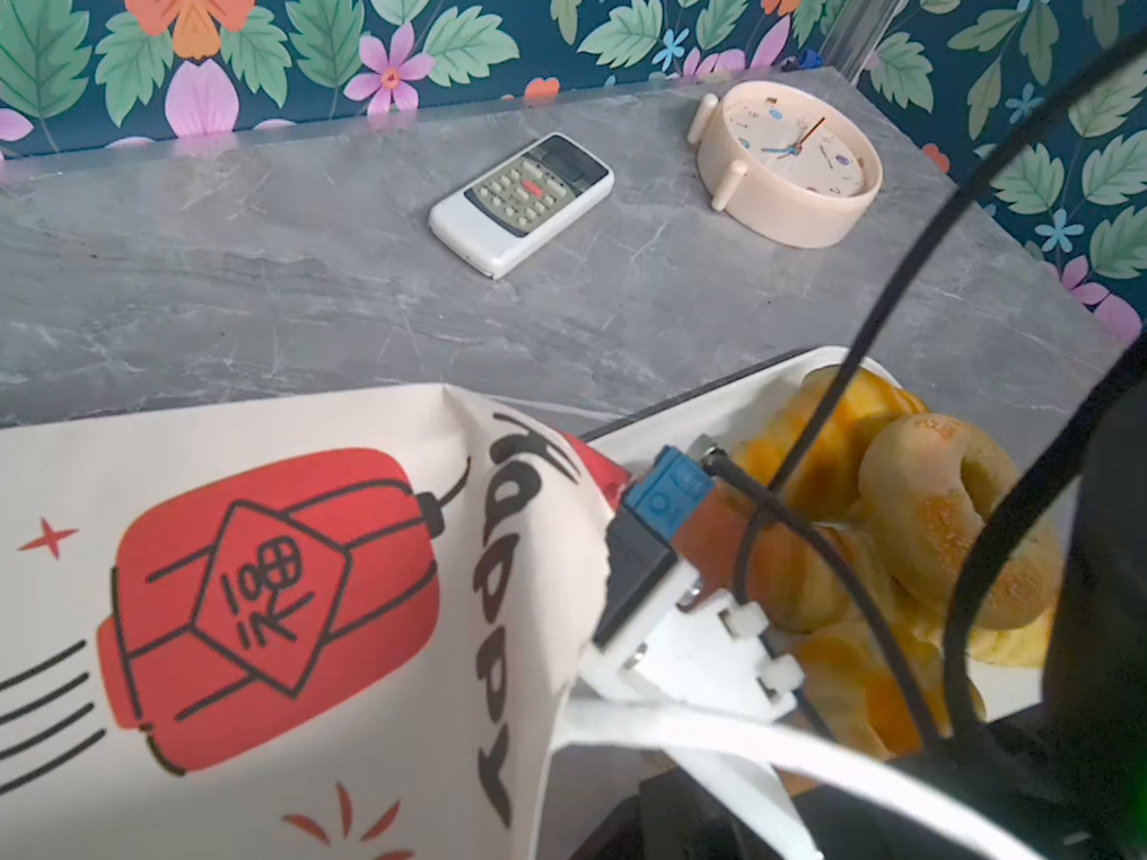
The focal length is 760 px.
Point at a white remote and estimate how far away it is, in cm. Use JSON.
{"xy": [501, 219], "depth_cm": 43.5}
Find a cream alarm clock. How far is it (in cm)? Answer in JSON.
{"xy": [787, 158], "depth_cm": 52.2}
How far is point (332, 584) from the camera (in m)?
0.180
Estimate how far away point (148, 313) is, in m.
0.360
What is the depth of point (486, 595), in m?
0.147
